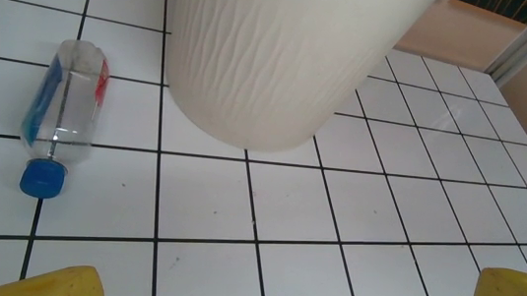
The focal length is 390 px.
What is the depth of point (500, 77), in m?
0.885
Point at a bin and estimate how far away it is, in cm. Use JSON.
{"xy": [279, 34], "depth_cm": 32.6}
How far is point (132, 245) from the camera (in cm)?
34.8
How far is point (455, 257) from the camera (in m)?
0.493
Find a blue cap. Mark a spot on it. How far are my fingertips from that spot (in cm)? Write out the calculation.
Where the fingertips would meet: pixel (288, 286), depth ≈ 9.4 cm
Blue cap: pixel (44, 174), depth ≈ 31.8 cm
Forward = object depth - fingertip depth = 31.8 - 9.4 = 22.4 cm
Right of the fingertips ≈ -19.7 cm
Down from the fingertips ≈ -1.0 cm
Straight-line distance = √(forward² + right² + down²) = √(22.4² + (-19.7)² + (-1.0)²) = 29.8 cm
